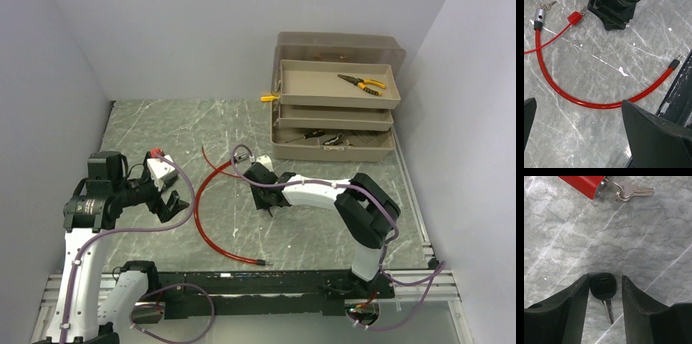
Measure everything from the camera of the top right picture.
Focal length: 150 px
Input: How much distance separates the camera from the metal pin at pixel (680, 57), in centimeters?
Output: Looks like 41.7 centimeters.
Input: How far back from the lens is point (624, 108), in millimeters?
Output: I'd say 144 millimeters.
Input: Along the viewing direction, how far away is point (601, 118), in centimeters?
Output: The camera is 37.8 centimeters from point (601, 118).
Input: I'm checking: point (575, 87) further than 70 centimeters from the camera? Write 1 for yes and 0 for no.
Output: 0
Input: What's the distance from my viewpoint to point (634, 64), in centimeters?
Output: That's 41.2 centimeters.
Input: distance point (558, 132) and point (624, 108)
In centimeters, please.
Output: About 27.7 centimeters.
